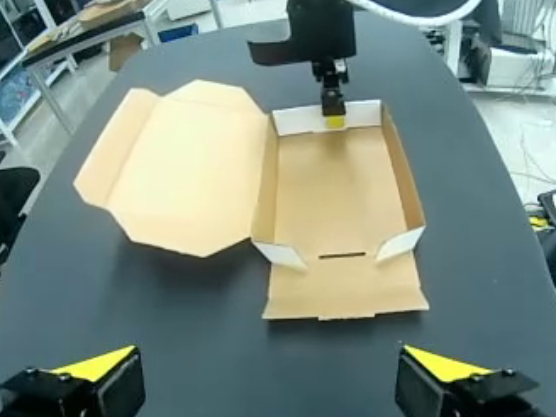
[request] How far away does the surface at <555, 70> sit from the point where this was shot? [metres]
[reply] 1.34m
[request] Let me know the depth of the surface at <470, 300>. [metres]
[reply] 0.29m
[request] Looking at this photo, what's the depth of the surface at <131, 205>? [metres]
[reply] 0.30m
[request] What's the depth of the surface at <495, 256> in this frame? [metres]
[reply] 0.31m
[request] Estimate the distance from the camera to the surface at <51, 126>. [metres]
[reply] 2.28m
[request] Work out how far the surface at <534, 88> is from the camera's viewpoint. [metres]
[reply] 1.45m
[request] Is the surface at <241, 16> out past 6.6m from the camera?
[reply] No
